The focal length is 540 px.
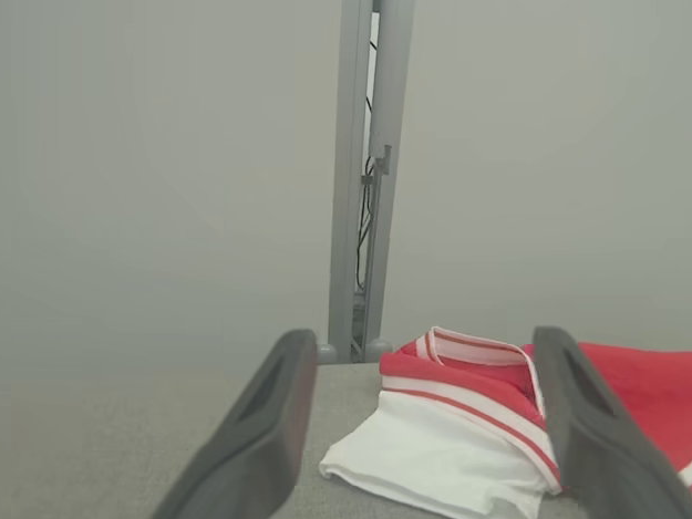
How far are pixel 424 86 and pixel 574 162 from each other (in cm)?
21.6

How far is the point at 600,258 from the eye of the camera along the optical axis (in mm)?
718

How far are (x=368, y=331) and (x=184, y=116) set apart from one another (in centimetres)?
33.6

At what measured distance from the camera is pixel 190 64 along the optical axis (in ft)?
1.96

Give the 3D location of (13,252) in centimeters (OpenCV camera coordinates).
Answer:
(-35.0, -0.5, 63.8)

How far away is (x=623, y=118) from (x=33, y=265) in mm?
712

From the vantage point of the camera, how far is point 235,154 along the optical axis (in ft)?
2.07

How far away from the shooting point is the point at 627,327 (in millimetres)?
758

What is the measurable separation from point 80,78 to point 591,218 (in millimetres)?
609

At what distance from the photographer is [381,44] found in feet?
2.02

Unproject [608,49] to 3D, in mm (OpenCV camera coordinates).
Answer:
(315, -255, 630)

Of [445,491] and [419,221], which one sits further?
[419,221]

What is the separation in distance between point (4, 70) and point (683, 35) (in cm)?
74.3

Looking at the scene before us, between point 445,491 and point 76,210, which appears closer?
point 445,491

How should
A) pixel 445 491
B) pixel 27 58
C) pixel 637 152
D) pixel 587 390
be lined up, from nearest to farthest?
pixel 587 390, pixel 445 491, pixel 27 58, pixel 637 152

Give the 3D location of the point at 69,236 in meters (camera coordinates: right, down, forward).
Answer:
(-0.293, -0.023, 0.639)

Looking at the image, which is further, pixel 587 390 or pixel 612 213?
pixel 612 213

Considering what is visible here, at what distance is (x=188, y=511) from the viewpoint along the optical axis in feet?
0.22

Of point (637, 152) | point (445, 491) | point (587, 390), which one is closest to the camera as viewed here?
point (587, 390)

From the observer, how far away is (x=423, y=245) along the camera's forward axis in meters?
0.70

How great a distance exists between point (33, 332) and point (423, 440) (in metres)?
0.53

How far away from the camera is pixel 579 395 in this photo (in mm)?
81

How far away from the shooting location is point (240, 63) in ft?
1.97
